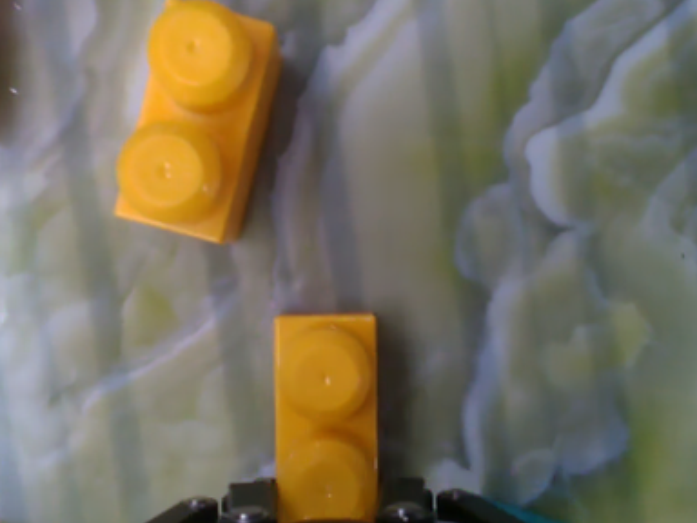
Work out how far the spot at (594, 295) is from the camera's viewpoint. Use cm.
About 27.1 cm.
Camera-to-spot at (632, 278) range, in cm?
27.1 cm, roughly.
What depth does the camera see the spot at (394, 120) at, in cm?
The camera is 26.6 cm from the spot at (394, 120).
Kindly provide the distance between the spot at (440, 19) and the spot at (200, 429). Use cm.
Just about 15.4 cm.
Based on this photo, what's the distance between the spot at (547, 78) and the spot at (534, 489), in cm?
roughly 13.5 cm
